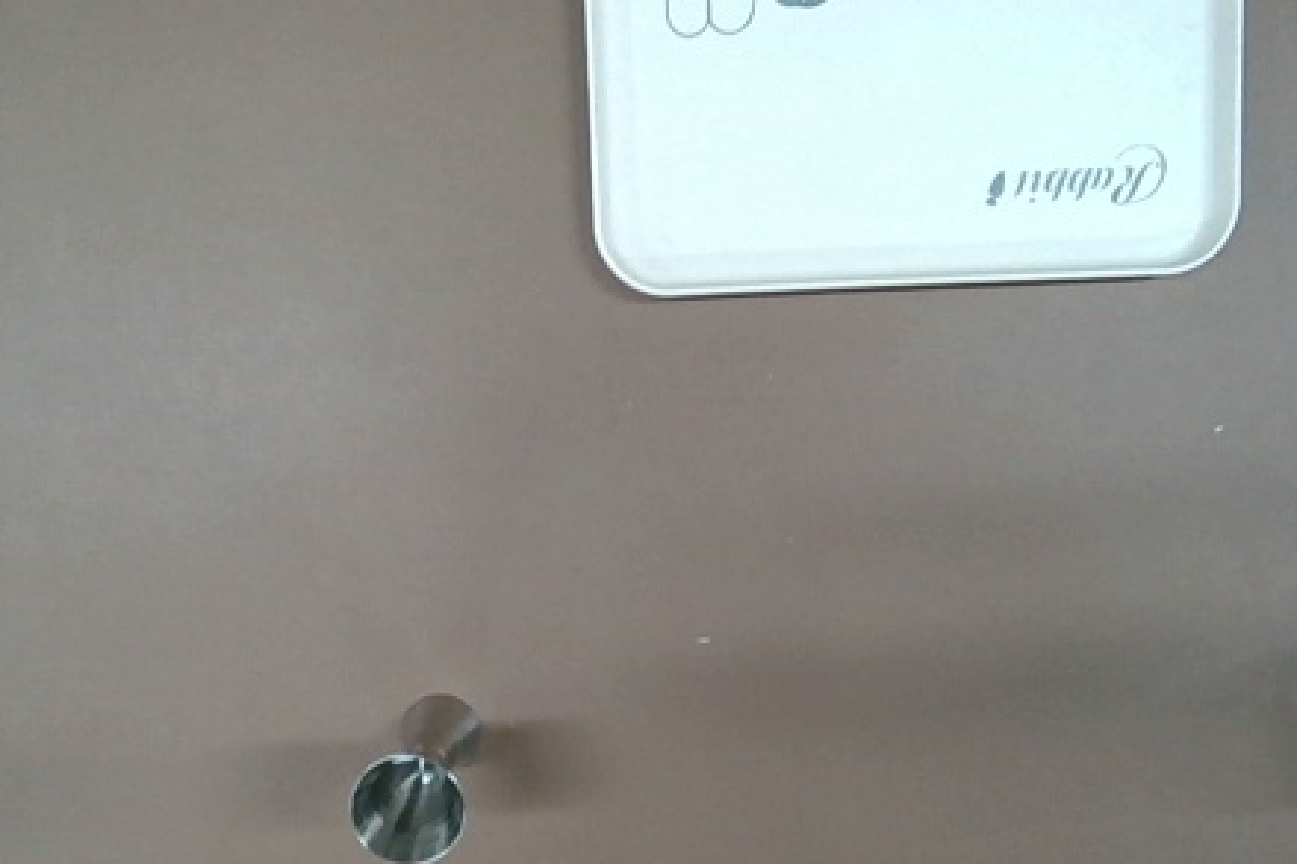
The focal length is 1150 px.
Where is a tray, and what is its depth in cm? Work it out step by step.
Location: (885, 63)
Opposite edges: (591, 69), (1239, 69)
Apparent size = 1239 - 591 = 648 px
Real size: about 30.9 cm
Distance = focal length * real size / apparent size = 1150 * 30.9 / 648 = 54.8 cm
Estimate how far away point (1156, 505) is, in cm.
56.7
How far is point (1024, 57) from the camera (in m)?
0.540
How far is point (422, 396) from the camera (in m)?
0.559
